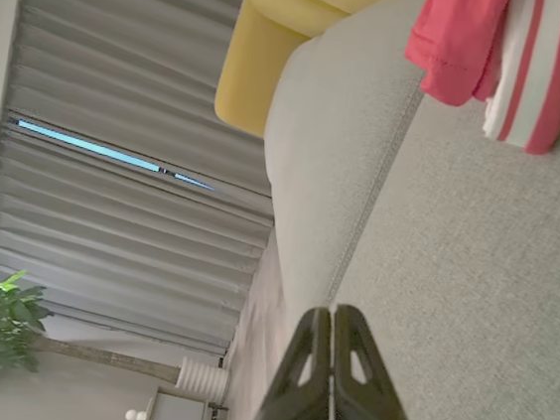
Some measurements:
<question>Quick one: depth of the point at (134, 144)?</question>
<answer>3.79 metres</answer>
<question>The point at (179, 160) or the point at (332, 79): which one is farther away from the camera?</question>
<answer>The point at (179, 160)</answer>
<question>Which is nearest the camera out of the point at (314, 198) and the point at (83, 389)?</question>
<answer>The point at (314, 198)</answer>
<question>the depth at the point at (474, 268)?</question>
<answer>0.22 metres</answer>
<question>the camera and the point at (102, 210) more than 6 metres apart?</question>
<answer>No</answer>
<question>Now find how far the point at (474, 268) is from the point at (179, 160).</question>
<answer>3.73 metres</answer>
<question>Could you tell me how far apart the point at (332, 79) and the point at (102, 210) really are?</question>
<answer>3.30 metres</answer>
